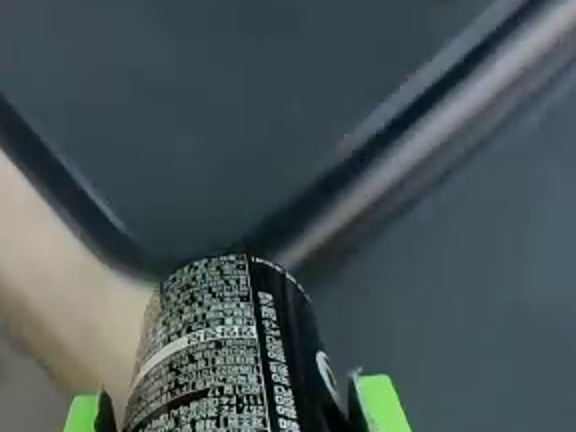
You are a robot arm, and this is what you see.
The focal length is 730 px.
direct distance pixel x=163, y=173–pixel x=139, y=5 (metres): 0.075
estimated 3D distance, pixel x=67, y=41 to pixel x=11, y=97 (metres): 0.037
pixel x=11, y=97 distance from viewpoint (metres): 0.307
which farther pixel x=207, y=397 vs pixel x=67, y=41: pixel x=67, y=41
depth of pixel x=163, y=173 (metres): 0.318
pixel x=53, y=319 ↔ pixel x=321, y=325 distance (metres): 0.128
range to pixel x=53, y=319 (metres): 0.332
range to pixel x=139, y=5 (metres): 0.302
